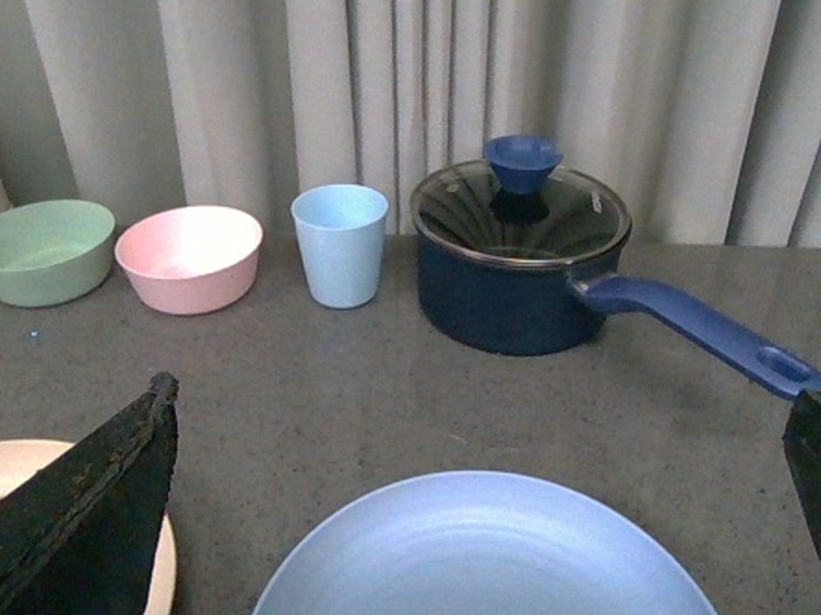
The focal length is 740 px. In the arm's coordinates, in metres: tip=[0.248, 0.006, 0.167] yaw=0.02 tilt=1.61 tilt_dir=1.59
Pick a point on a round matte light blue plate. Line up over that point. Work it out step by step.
Round matte light blue plate: at (487, 578)
Where the gripper would land: below the image
Error right in the image ~ 0.023 m
Error up in the image ~ 0.179 m
Image right, in the arm's axes = (cos(yaw), sin(yaw)) = (cos(0.02), sin(0.02)) = (1.000, 0.020)
Image up, in the arm's axes = (-sin(yaw), cos(yaw)) = (-0.020, 1.000)
Move = error right * image right + error up * image up = 0.023 * (1.000, 0.020) + 0.179 * (-0.020, 1.000) = (0.019, 0.179) m
Goal = tip + move = (0.248, 0.006) + (0.019, 0.179) = (0.267, 0.185) m
Length of the move = sqrt(0.019**2 + 0.179**2) = 0.180 m
Lined up before moving (within 0.02 m)? 0.180 >= 0.02, so no
